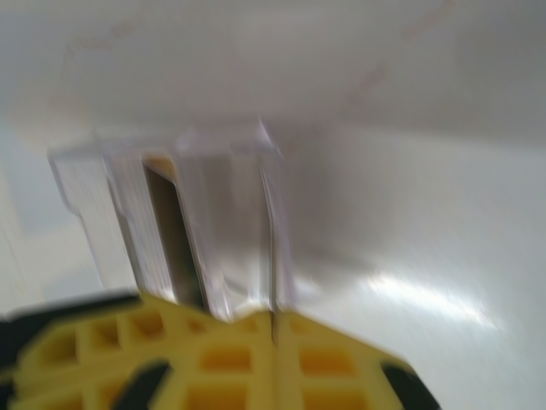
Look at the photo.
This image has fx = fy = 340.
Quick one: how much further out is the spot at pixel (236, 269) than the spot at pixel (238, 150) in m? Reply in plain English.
0.024m farther.
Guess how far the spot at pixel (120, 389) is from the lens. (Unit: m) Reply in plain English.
It's 0.090m away.
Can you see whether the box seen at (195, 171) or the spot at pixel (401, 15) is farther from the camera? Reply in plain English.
Probably the box seen at (195, 171).
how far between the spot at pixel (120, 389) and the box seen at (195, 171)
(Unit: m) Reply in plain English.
I get 0.099m.
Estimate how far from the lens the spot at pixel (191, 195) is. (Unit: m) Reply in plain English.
That's 0.165m.
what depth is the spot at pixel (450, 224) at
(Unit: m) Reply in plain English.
Approximately 0.123m.
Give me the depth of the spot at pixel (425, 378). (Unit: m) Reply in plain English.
I'd estimate 0.152m.
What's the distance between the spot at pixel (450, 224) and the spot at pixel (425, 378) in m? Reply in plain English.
About 0.078m, straight-line.
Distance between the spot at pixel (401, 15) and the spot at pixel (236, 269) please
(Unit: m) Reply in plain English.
Best guess: 0.133m.
